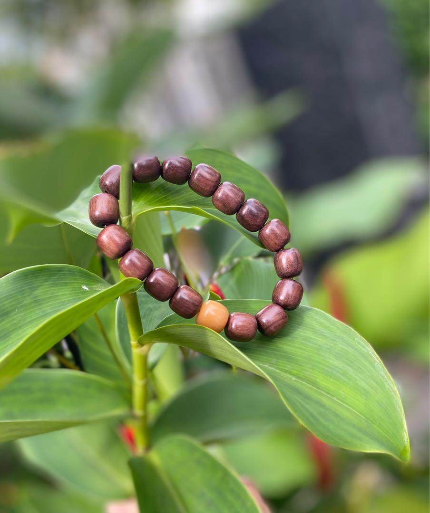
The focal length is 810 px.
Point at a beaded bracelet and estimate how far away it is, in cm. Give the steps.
Location: (167, 280)
Endpoints: (100, 181), (292, 309)
Size in the image = √((292 − 100)² + (309 − 181)²) = 231 px
True size ≈ 8.2 cm
Distance = focal length × true size ÷ size in the image = 810 × 8.2 ÷ 231 = 28.8 cm
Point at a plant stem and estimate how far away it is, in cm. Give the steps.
Location: (135, 326)
Endpoints: (123, 166), (141, 453)
Size in the image = √((141 − 123)² + (453 − 166)²) = 288 px
True size ≈ 10.9 cm
Distance = focal length × true size ÷ size in the image = 810 × 10.9 ÷ 288 = 30.7 cm
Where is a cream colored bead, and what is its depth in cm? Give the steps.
Location: (212, 316)
Endpoints: (199, 309), (226, 322)
Size in the image = √((226 − 199)² + (322 − 309)²) = 30 px
True size ≈ 1.0 cm
Distance = focal length × true size ÷ size in the image = 810 × 1.0 ÷ 30 = 27.0 cm
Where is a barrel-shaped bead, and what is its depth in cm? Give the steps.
Location: (114, 242)
Endpoints: (98, 234), (129, 249)
Size in the image = √((129 − 98)² + (249 − 234)²) = 34 px
True size ≈ 1.2 cm
Distance = focal length × true size ÷ size in the image = 810 × 1.2 ÷ 34 = 28.6 cm
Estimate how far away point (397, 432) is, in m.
0.27
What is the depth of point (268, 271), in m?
0.35
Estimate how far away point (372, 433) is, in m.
0.27
